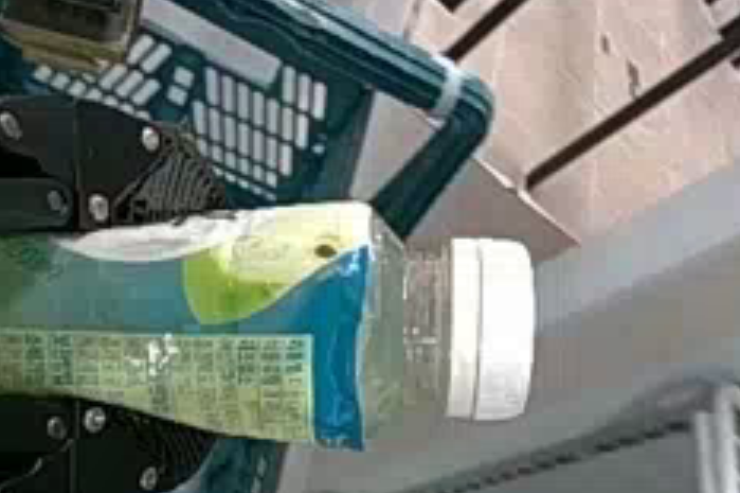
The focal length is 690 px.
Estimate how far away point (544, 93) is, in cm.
147.4
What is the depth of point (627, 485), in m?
0.39
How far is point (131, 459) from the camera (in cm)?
14.4
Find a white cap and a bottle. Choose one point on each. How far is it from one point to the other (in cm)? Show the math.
White cap: pixel (490, 262), depth ≈ 15.2 cm
Bottle: pixel (246, 322), depth ≈ 13.7 cm
Difference in the image plane ≈ 5.1 cm
Depth difference = 15.2 − 13.7 = 1.5 cm
Straight-line distance = √(difference in the image plane² + depth difference²) = √(5.1² + 1.5²) = 5.3 cm
